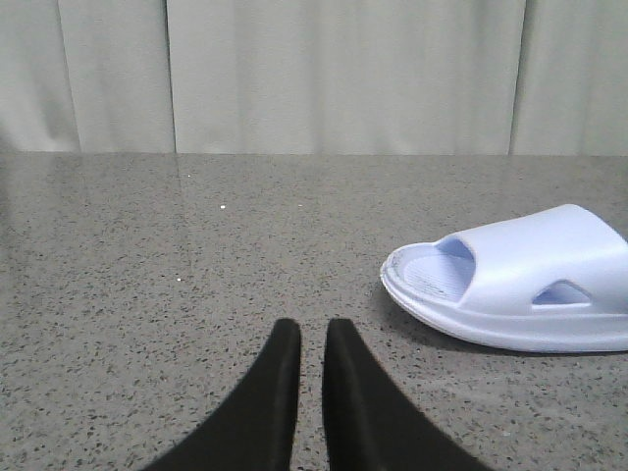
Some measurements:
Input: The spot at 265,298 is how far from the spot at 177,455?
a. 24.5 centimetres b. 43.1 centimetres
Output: a
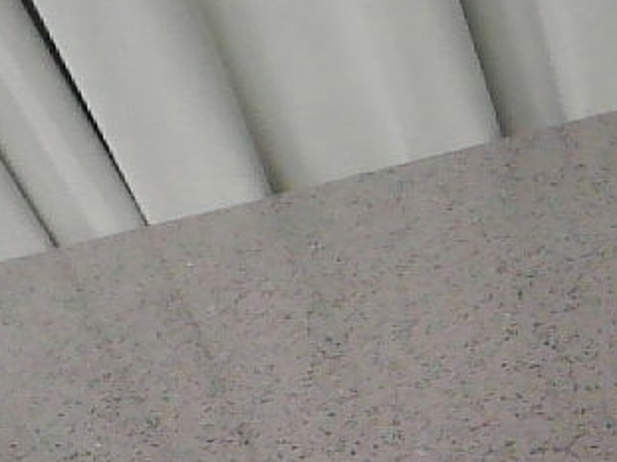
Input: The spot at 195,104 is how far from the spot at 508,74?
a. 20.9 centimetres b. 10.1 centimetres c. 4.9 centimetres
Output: a
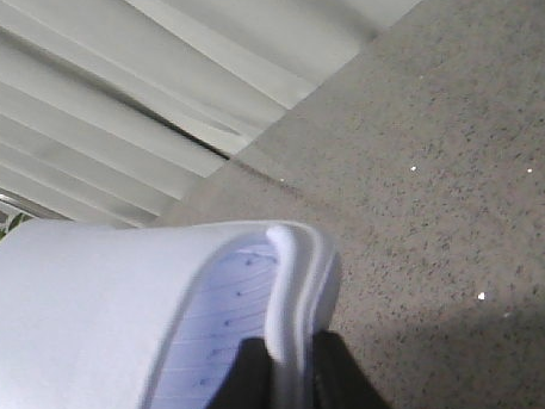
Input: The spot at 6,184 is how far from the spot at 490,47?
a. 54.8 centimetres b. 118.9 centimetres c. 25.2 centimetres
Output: b
